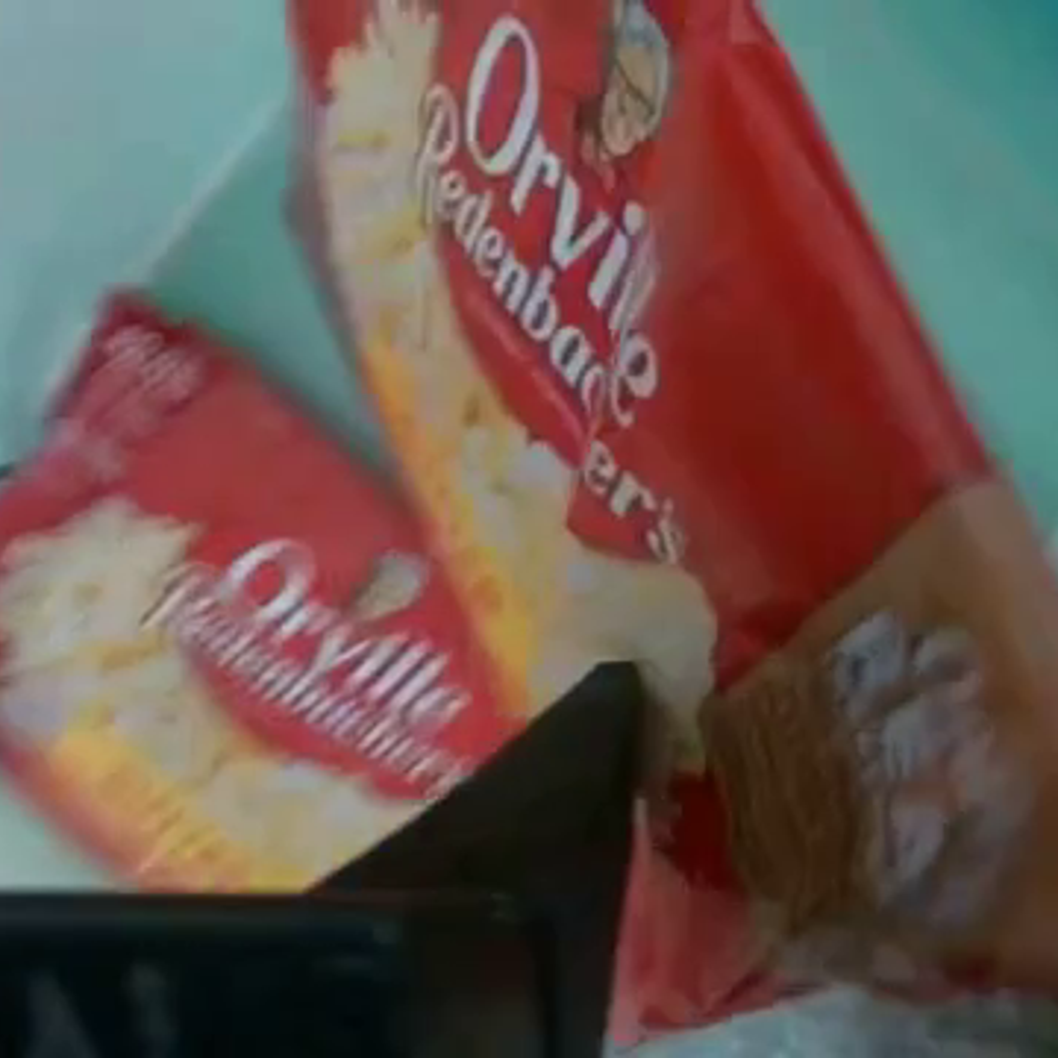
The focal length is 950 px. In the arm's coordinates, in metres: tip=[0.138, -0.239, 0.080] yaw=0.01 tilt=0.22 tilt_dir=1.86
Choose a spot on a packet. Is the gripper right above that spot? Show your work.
Packet: pixel (171, 627)
Spot straight below the gripper: (735, 693)
Error right in the image ≈ -0.112 m
Error up in the image ≈ -0.014 m (measured in the arm's xy plane; from this camera angle, the point appears above the landing spot)
Image right, in the arm's axes = (cos(yaw), sin(yaw)) = (cos(0.01), sin(0.01)) = (1.000, 0.010)
Image up, in the arm's axes = (-sin(yaw), cos(yaw)) = (-0.010, 1.000)
Move = error right * image right + error up * image up = -0.112 * (1.000, 0.010) + (-0.014) * (-0.010, 1.000) = (-0.112, -0.015) m
New position = tip + move = (0.138, -0.239) + (-0.112, -0.015) = (0.026, -0.254) m
Distance to move = sqrt((-0.112)^2 + (-0.015)^2) = 0.113 m
Lined up (within 0.02 m)? 0.113 >= 0.02, so no
